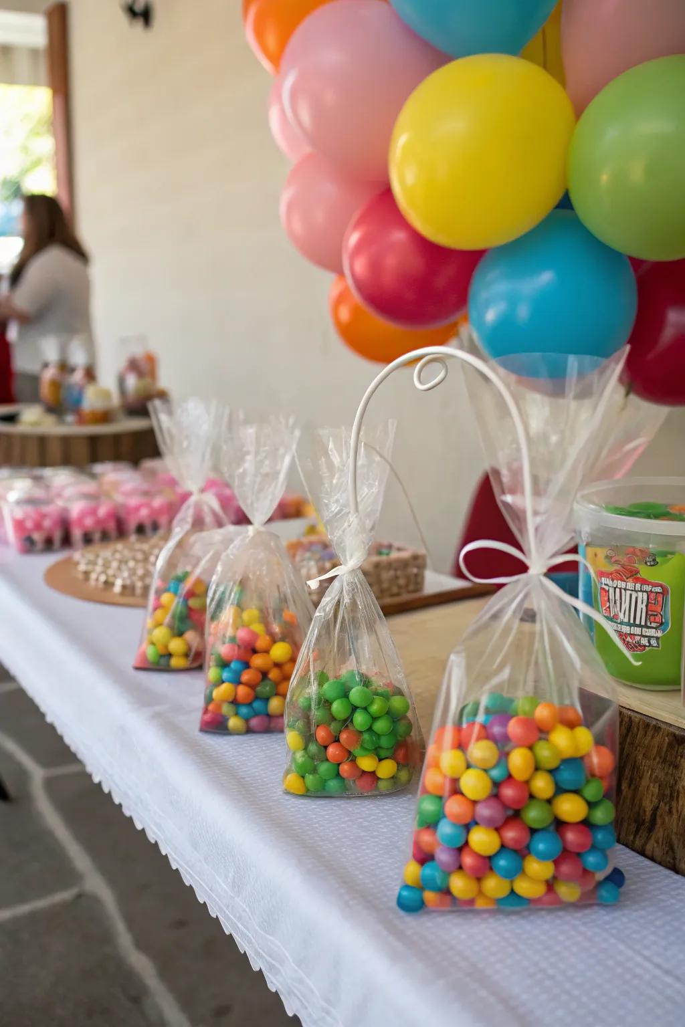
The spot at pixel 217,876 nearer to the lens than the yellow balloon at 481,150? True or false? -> True
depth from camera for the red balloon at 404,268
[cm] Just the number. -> 215
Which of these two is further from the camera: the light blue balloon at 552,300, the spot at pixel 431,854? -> light blue balloon at 552,300
